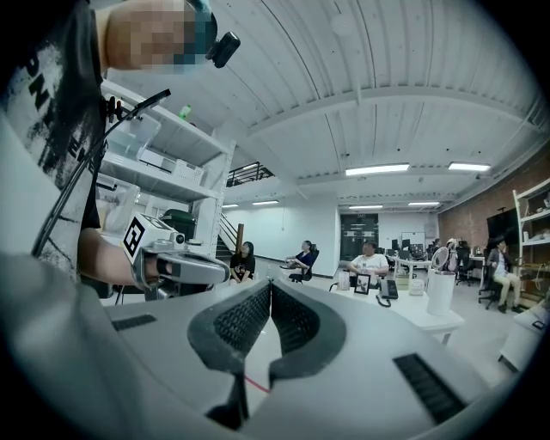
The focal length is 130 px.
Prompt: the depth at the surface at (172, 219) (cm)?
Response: 84.6 centimetres from the camera.

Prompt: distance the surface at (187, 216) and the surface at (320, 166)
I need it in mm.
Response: That's roughly 2902 millimetres.

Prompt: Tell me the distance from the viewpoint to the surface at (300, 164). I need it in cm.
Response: That's 294.2 centimetres.

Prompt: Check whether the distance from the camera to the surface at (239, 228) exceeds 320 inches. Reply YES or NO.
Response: NO.

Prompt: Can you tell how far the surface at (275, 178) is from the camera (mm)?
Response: 4081 millimetres, roughly.

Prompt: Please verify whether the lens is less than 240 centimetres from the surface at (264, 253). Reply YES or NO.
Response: NO.

